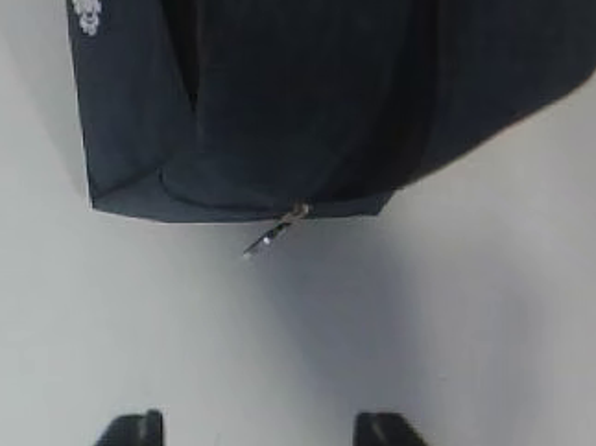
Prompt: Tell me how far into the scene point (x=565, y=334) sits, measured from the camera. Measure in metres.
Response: 0.389

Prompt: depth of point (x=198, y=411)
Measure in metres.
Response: 0.339

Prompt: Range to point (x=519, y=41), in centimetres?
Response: 22.1

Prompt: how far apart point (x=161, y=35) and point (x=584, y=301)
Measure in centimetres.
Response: 22.9

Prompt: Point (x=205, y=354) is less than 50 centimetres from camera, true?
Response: Yes.

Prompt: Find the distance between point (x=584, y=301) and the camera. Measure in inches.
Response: 15.5

